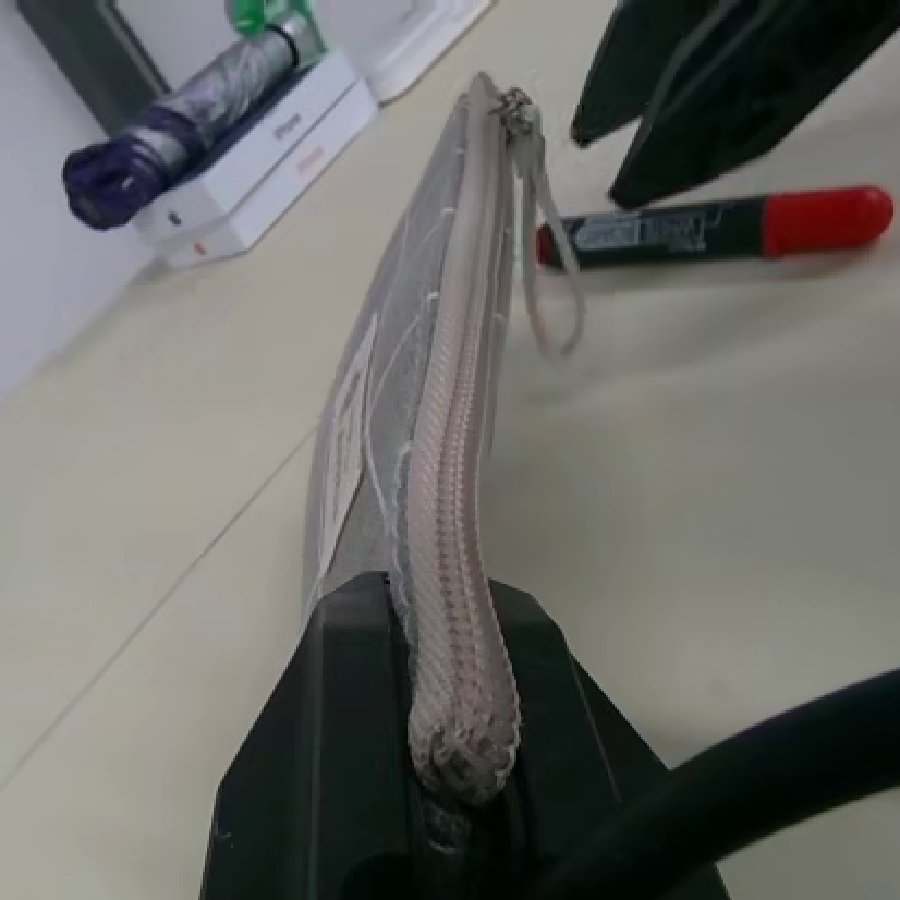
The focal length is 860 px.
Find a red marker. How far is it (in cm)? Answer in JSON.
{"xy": [715, 227], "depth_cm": 26.4}
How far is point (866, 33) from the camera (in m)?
0.147
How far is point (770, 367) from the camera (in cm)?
22.0
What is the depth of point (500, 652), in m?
0.067
